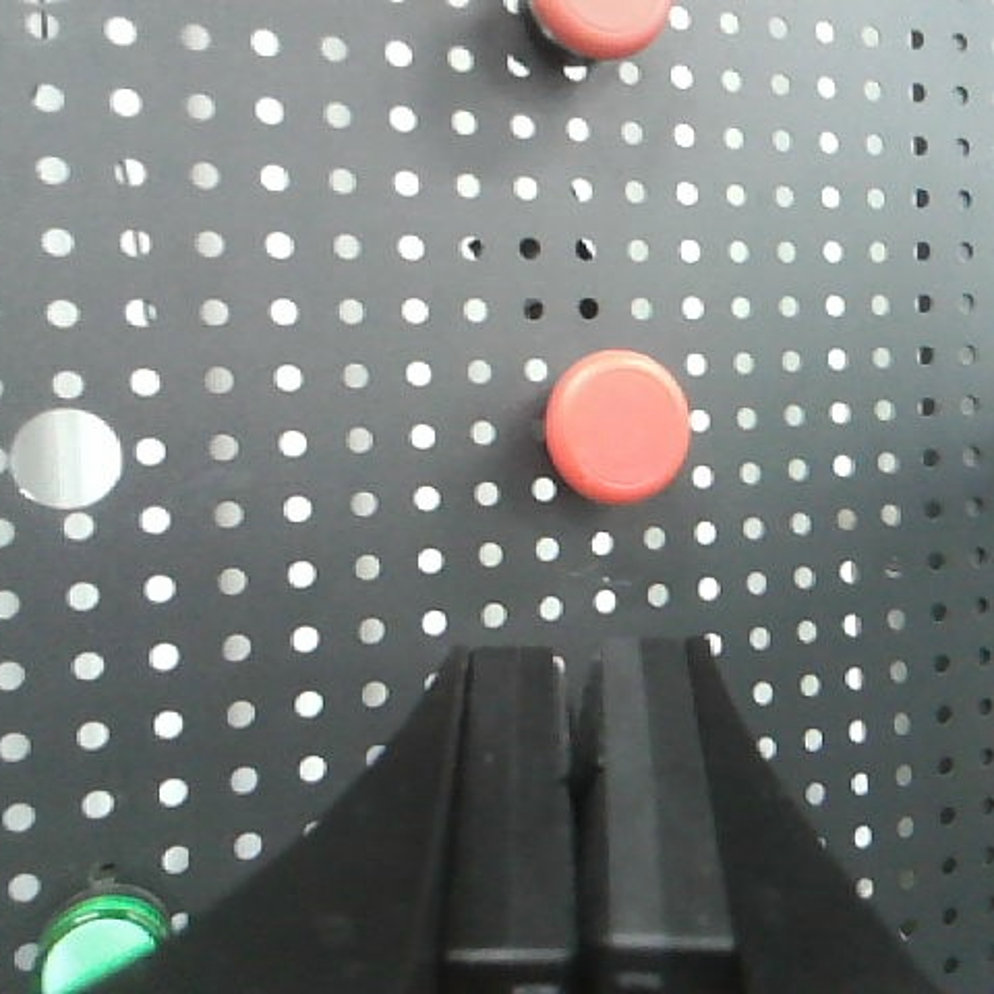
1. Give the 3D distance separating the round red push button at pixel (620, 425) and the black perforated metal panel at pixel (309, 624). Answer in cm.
Going straight from the round red push button at pixel (620, 425) to the black perforated metal panel at pixel (309, 624) covers 9.0 cm.
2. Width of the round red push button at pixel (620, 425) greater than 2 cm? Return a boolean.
true
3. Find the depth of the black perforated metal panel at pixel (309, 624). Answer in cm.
Measured from the camera, the black perforated metal panel at pixel (309, 624) is 24.8 cm away.
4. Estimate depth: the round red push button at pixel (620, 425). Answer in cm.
In this image, the depth of the round red push button at pixel (620, 425) is roughly 25.1 cm.
